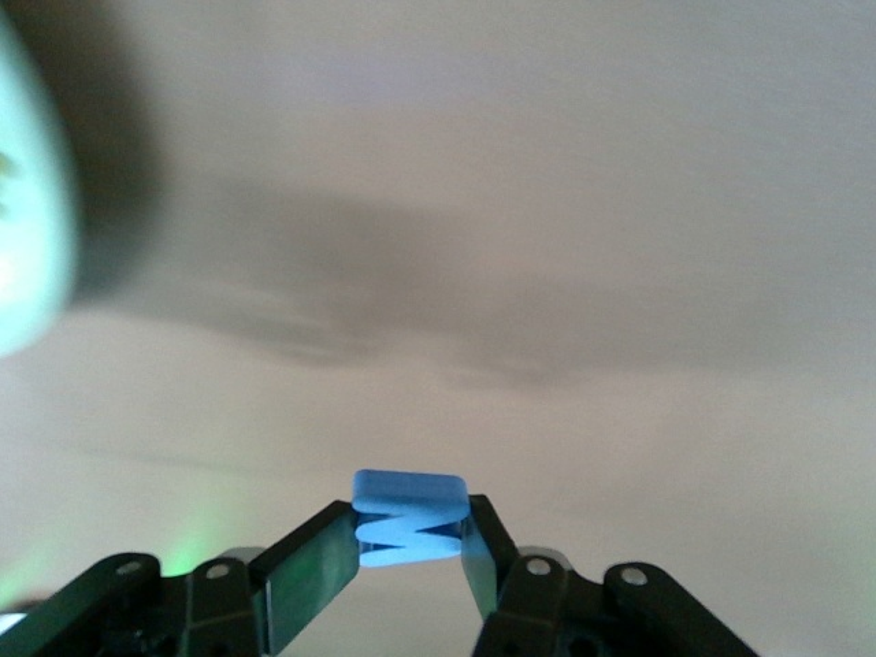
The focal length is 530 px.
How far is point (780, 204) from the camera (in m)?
0.158
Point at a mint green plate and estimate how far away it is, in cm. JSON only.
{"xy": [37, 197], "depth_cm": 15.9}
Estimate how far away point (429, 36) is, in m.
0.131
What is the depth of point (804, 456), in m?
0.251
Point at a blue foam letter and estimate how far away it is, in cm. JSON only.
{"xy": [412, 512], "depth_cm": 14.0}
